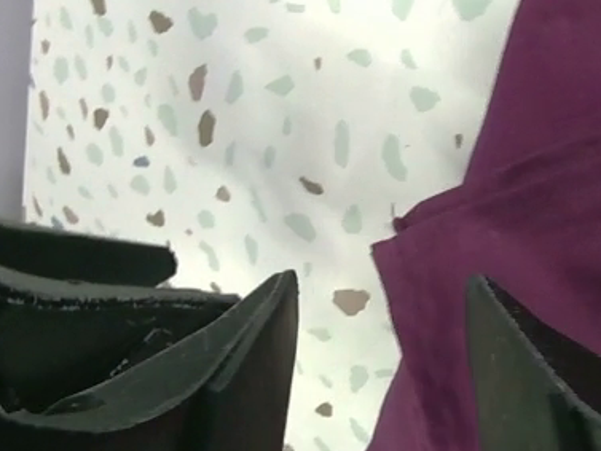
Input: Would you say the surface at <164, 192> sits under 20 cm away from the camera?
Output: Nope
